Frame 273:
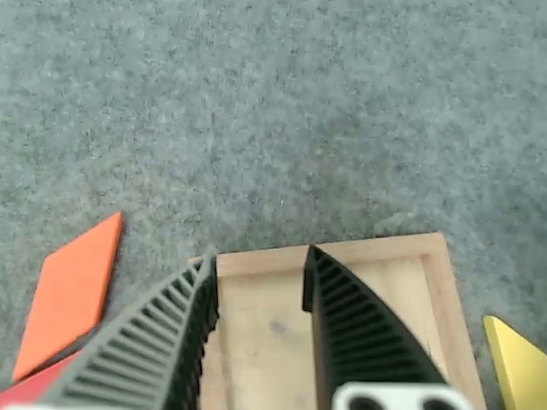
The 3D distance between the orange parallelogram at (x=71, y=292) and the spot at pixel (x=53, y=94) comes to 9.0 cm.
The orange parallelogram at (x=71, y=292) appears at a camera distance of 17.3 cm.
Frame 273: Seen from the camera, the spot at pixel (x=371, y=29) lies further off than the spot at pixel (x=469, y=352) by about 4.6 cm.
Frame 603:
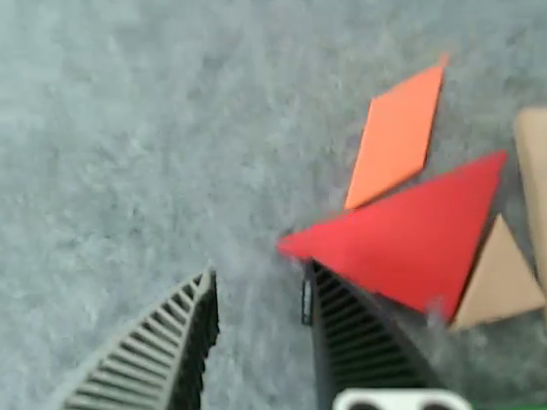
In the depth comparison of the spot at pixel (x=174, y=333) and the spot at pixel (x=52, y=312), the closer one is the spot at pixel (x=174, y=333).
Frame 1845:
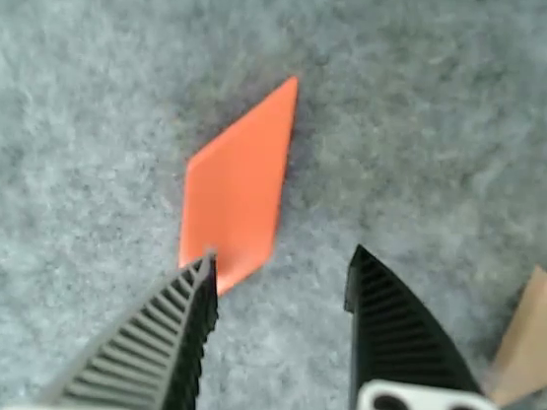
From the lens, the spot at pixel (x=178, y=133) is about 11.7 cm away.
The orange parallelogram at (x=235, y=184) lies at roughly 11.5 cm from the camera.
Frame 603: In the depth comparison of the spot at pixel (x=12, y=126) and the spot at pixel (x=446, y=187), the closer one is the spot at pixel (x=446, y=187).
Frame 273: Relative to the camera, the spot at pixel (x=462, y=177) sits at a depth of 21.0 cm.
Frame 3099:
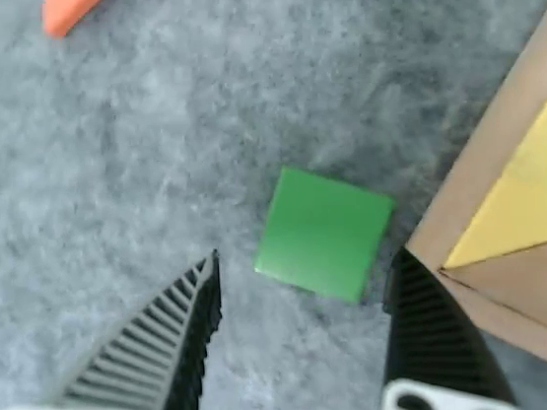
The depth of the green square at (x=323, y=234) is 13.7 cm.
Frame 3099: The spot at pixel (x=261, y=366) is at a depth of 15.6 cm.
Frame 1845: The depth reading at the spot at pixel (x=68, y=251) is 12.9 cm.
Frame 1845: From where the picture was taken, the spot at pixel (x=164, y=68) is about 11.2 cm away.
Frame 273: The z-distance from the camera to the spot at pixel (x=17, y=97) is 19.8 cm.
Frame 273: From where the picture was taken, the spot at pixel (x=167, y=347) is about 9.1 cm away.
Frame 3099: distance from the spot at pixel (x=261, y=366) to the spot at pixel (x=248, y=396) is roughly 1.3 cm
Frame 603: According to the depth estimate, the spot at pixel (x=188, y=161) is 18.7 cm from the camera.
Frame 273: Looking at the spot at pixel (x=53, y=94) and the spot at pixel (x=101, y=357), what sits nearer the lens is the spot at pixel (x=101, y=357).
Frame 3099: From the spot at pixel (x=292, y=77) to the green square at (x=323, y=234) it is 5.0 cm.
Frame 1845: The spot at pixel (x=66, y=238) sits 12.8 cm from the camera.
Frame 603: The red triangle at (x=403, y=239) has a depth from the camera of 16.3 cm.
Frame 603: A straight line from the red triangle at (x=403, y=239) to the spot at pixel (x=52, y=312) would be 13.9 cm long.
